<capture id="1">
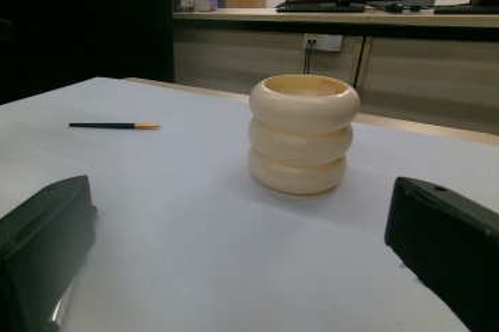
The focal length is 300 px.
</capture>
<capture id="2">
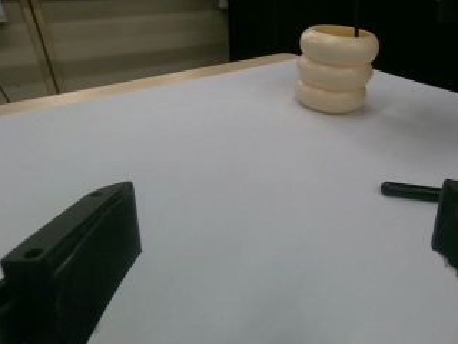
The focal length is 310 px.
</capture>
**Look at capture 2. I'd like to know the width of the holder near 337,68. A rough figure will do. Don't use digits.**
ten centimetres

